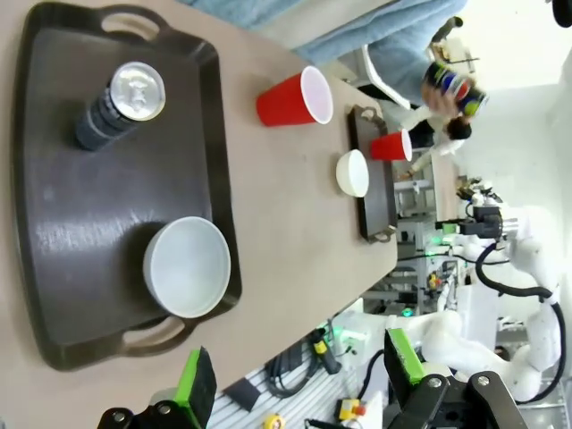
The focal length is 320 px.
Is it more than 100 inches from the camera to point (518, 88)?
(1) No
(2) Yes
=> 2
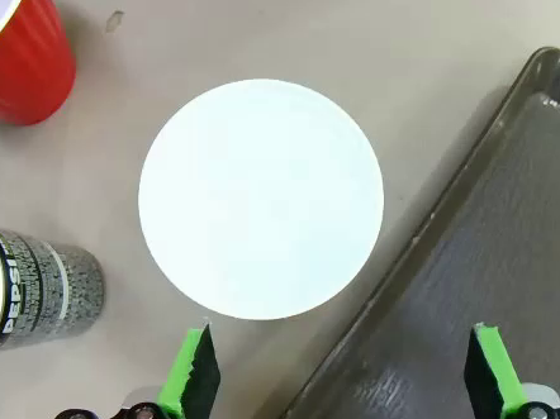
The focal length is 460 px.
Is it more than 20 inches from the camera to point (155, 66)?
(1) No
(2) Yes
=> 1
